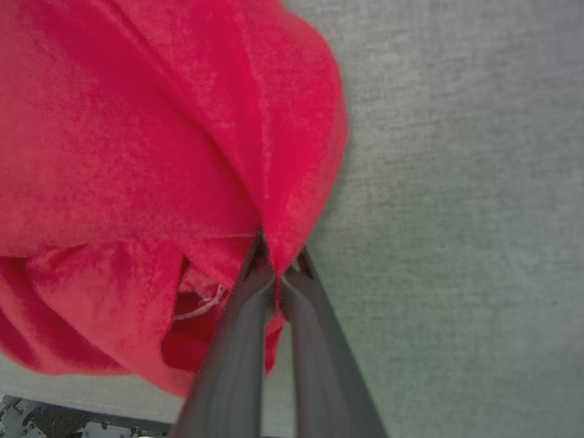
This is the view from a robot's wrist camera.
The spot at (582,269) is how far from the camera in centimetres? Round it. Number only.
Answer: 9
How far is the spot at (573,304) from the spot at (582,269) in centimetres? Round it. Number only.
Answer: 1
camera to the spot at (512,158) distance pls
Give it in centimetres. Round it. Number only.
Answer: 9
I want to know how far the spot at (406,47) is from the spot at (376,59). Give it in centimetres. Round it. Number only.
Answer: 1
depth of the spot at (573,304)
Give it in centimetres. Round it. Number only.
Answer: 9
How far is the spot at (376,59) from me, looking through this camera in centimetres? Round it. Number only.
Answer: 9
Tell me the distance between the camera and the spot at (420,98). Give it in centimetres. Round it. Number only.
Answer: 9
